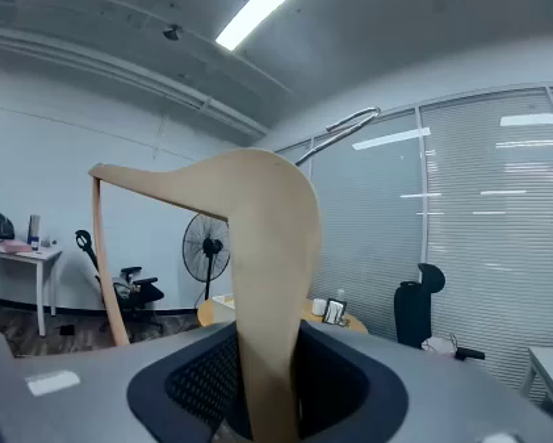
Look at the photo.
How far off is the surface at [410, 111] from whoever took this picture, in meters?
Around 1.288 meters.

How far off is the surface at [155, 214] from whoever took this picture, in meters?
Around 2.144 meters.

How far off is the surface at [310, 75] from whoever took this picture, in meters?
Around 2.150 meters.

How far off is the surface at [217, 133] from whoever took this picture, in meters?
Around 2.648 meters.

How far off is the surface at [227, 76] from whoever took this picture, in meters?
Around 2.395 meters.

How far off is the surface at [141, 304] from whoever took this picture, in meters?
Around 1.601 meters.

